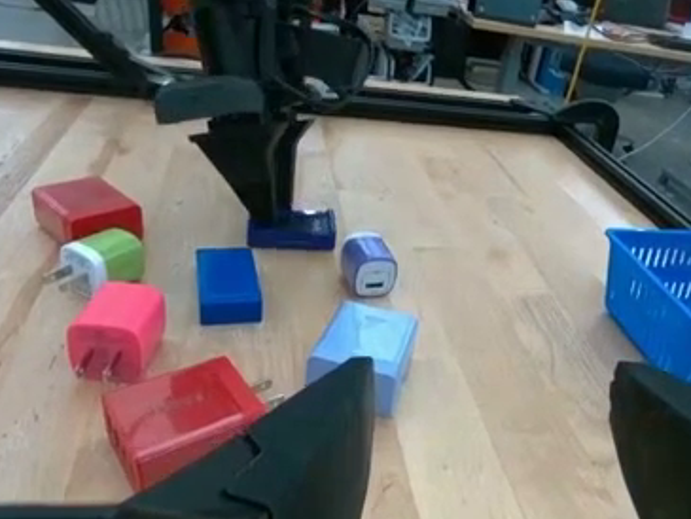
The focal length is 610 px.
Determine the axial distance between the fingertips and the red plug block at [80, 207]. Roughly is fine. About 27 cm along the axis.
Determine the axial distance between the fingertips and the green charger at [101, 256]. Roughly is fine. About 22 cm along the axis.
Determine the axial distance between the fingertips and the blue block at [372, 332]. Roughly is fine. About 19 cm along the axis.
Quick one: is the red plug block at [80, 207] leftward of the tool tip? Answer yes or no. Yes
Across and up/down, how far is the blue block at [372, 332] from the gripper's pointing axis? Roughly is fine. The in-plane displacement from the gripper axis to the blue block at [372, 332] amounts to 4 cm to the left and 9 cm down.
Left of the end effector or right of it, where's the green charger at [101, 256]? My answer: left.
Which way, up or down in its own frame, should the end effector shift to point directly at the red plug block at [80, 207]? The gripper should go down.
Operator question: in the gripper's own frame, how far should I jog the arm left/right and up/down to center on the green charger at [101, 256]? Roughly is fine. Shift 19 cm to the left and 5 cm down.
